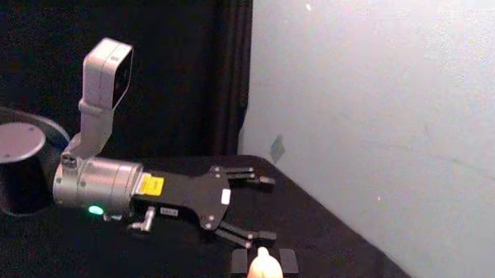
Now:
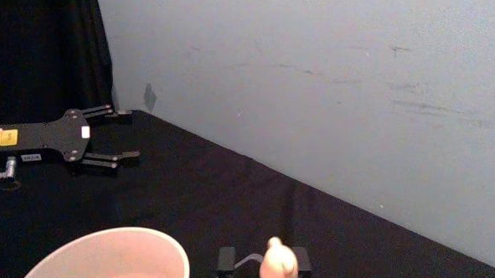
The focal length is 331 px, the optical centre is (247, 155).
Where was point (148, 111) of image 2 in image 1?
[272, 162]
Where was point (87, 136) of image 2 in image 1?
[226, 202]
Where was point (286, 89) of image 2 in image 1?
[456, 190]
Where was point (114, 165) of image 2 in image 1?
[248, 245]
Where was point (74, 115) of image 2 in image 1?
[217, 173]
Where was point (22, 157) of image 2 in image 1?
[161, 209]
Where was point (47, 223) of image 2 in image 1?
[159, 271]
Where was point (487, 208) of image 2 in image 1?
out of view
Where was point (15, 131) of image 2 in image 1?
[161, 180]
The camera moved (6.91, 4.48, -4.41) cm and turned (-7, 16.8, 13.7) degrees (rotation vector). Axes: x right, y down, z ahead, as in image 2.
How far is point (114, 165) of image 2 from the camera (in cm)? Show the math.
Match in image 1: (248, 245)
Lens distortion: small
With the camera's turn undone = (248, 245) rotated by (7, -16.8, -13.7) degrees = (167, 214)
Parallax in x = 167 - 114 = 53 px
Pixels from centre = 167 - 247 = -80 px
Depth = (focal length * move right - pixels from centre * move ahead) / parallax = (331 * 6.91 - (-80) * (-4.41)) / 53 = (2287.21 - 352.8) / 53 = 1934.41 / 53 = 36.5 cm
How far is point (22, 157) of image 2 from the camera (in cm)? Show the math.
Match in image 1: (161, 209)
Lens distortion: small
With the camera's turn undone = (161, 209) rotated by (7, -16.8, -13.7) degrees = (62, 206)
Parallax in y = 206 - 157 = 49 px
Pixels from centre = 206 - 155 = 51 px
Depth = (focal length * move down - pixels from centre * move ahead) / parallax = (331 * 4.48 - 51 * (-4.41)) / 49 = (1482.88 - (-224.91)) / 49 = 1707.79 / 49 = 34.9 cm
